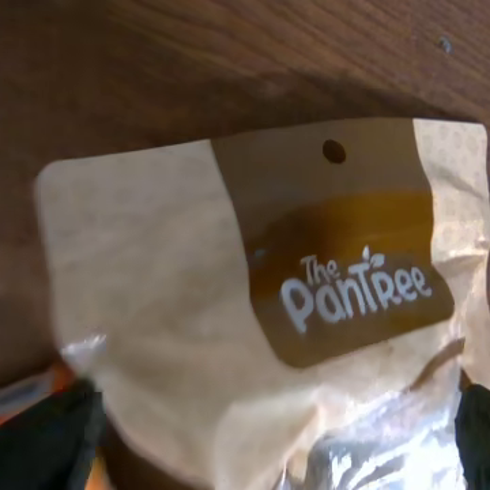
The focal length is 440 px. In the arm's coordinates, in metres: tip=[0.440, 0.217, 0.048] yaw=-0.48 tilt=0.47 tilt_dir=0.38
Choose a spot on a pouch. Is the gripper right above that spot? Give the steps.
Pouch: at (255, 274)
Going straight down, the gripper lands at: (256, 379)
Offset right in the image ≈ 0.000 m
Offset up in the image ≈ 0.025 m
Image right, in the arm's axes = (cos(yaw), sin(yaw)) = (cos(-0.48), sin(-0.48)) = (0.887, -0.462)
Image up, in the arm's axes = (-sin(yaw), cos(yaw)) = (0.462, 0.887)
Move = offset right × image right + offset up × image up = 0.000 × (0.887, -0.462) + 0.025 × (0.462, 0.887) = (0.012, 0.022) m
New position = tip + move = (0.440, 0.217) + (0.012, 0.022) = (0.452, 0.239) m
Distance to move = √(0.012² + 0.022²) = 0.025 m
Lined up (within 0.02 m)? 0.025 ≥ 0.02, so no
